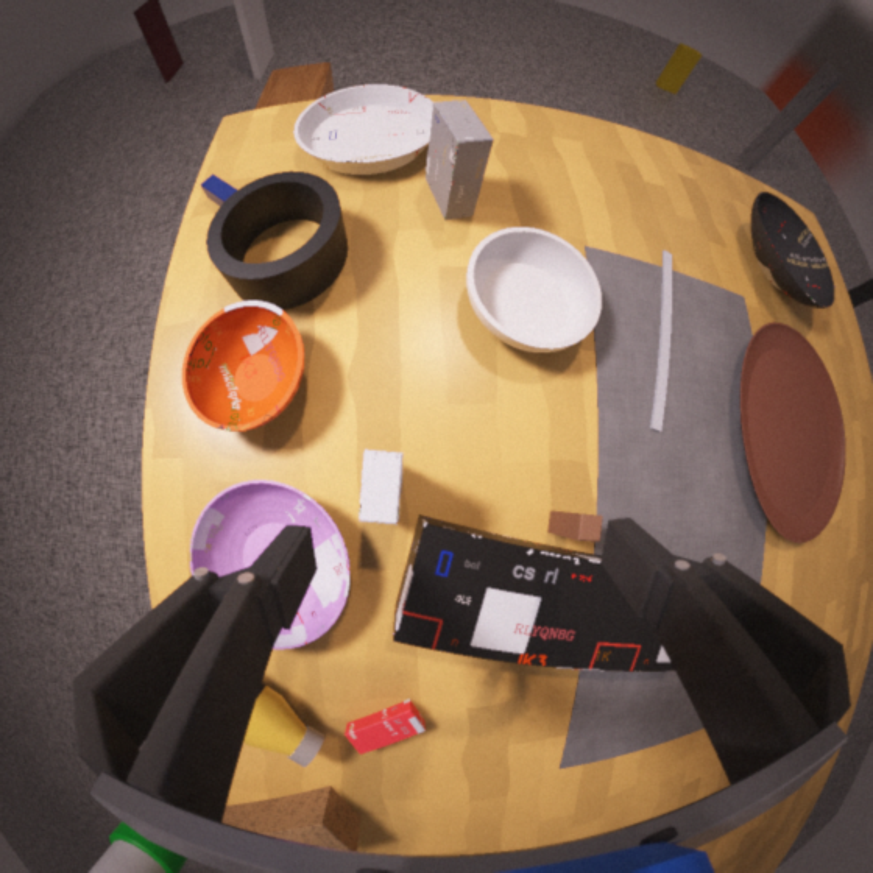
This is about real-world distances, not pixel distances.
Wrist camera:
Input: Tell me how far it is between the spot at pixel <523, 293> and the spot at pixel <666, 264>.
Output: about 6.4 inches
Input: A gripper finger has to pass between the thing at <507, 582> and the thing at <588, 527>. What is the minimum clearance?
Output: about 0.3 inches
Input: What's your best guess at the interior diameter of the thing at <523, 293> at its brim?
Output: about 3.5 inches
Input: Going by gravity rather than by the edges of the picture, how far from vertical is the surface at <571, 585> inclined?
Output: about 90°
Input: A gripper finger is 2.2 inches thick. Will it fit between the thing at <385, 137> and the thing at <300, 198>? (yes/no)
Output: no
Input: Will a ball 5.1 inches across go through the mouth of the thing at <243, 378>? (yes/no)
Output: no
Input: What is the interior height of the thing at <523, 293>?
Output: about 1.1 inches
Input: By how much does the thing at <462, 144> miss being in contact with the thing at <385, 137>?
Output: about 0.6 inches
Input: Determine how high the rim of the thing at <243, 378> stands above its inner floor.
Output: about 1.3 inches
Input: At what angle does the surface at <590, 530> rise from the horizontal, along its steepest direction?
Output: about 1°
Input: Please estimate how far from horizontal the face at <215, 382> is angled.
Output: about 44°
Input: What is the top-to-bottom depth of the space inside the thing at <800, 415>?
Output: about 0.5 inches
